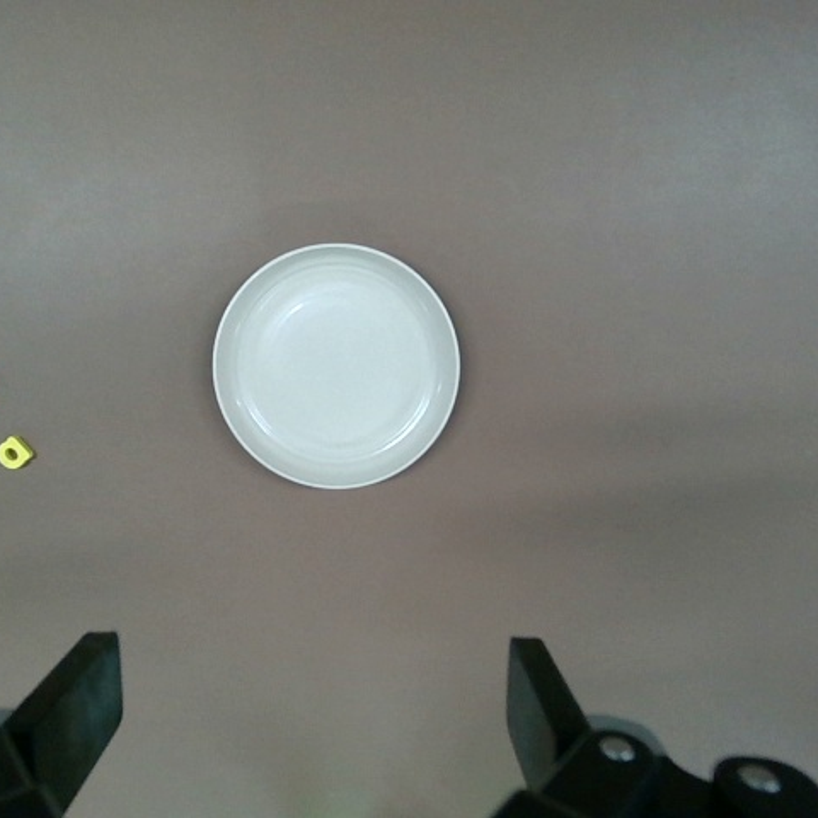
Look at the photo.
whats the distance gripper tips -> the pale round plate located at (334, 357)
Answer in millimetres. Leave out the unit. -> 401
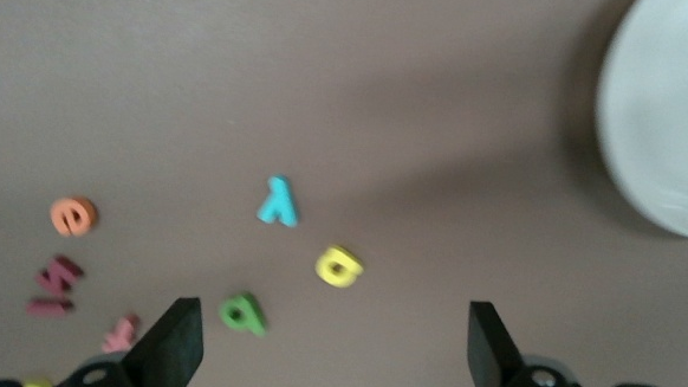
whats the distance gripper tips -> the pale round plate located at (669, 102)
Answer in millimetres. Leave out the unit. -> 261
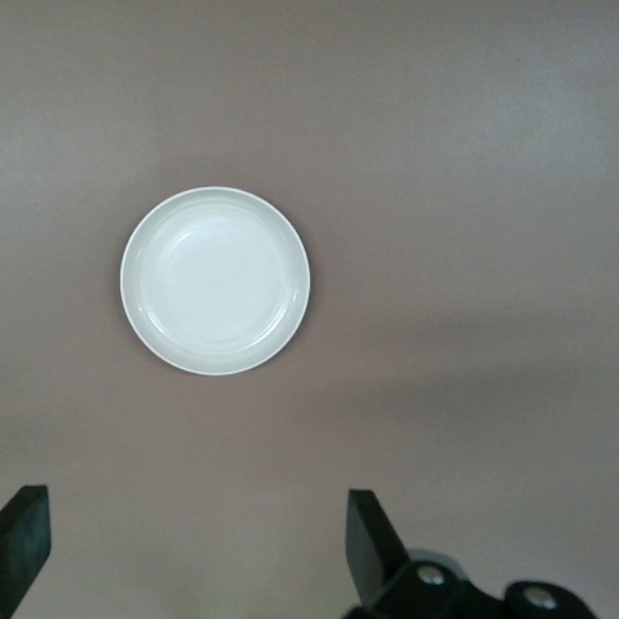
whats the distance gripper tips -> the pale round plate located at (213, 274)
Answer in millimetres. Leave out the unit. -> 401
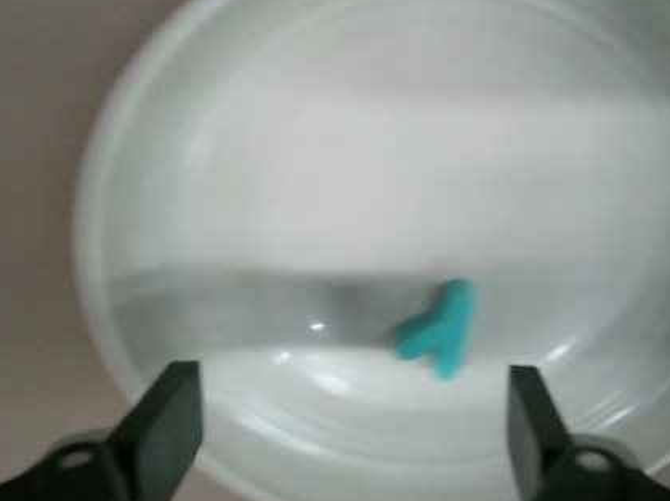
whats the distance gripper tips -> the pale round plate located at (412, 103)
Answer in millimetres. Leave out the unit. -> 79
